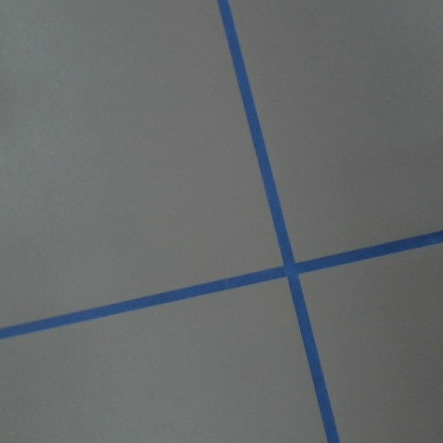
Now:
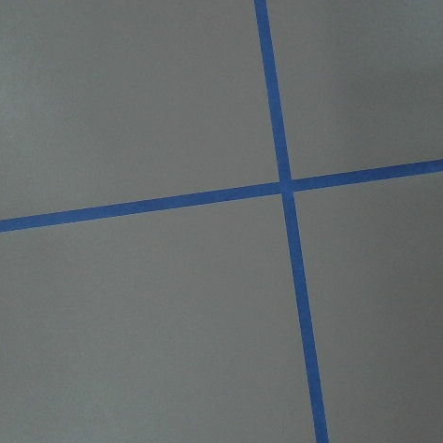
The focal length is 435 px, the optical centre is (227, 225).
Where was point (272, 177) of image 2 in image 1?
[276, 262]
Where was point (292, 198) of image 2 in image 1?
[297, 280]
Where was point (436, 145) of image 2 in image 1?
[435, 216]
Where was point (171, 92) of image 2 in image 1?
[176, 190]
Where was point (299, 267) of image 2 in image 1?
[311, 347]
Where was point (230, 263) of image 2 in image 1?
[244, 346]
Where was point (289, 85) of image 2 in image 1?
[284, 173]
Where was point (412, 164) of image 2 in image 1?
[412, 238]
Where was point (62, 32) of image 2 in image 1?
[75, 146]
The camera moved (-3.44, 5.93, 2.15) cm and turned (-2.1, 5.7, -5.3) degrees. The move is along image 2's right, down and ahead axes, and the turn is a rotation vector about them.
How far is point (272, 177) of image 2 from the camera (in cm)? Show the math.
Same point in image 1: (276, 262)
Lens distortion: small
Corrected for the turn = (276, 262) rotated by (2.1, -5.7, 5.3) degrees = (230, 248)
Shift in y = 248 − 177 = 71 px
Pixels from centre = 248 − 225 = 23 px
Depth = (focal length × move down − pixels from centre × move ahead) ÷ shift = (435 × 5.93 − 23 × 2.15) ÷ 71 = (2579.55 − 49.45) ÷ 71 = 2530.1 ÷ 71 = 35.6 cm
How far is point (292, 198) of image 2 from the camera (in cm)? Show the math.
Same point in image 1: (297, 280)
Lens distortion: small
Corrected for the turn = (297, 280) rotated by (2.1, -5.7, 5.3) degrees = (248, 268)
Shift in y = 268 − 198 = 70 px
Pixels from centre = 268 − 225 = 43 px
Depth = (focal length × move down − pixels from centre × move ahead) ÷ shift = (435 × 5.93 − 43 × 2.15) ÷ 70 = (2579.55 − 92.45) ÷ 70 = 2487.1 ÷ 70 = 35.5 cm
